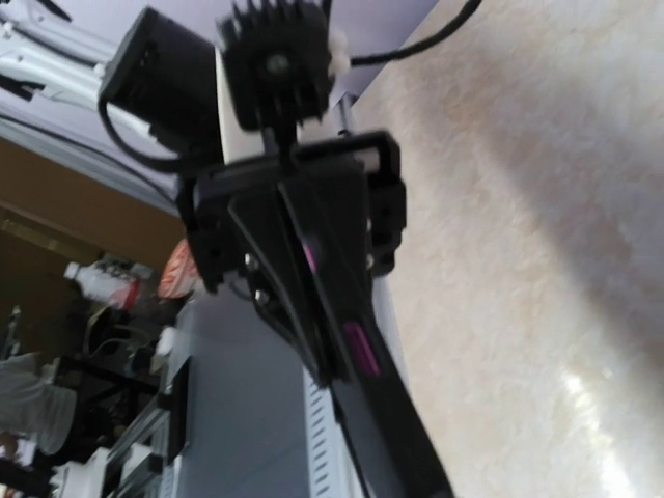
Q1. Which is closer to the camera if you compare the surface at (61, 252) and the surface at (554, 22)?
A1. The surface at (554, 22).

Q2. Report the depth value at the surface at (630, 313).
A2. Around 26.2 cm.

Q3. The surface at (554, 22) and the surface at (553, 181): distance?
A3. Around 16.1 cm.

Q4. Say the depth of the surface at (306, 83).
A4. Around 17.8 cm.

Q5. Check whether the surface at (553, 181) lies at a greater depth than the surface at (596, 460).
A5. Yes.

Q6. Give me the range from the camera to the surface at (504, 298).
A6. Around 34.5 cm.

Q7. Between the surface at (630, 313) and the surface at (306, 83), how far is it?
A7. Around 21.1 cm.

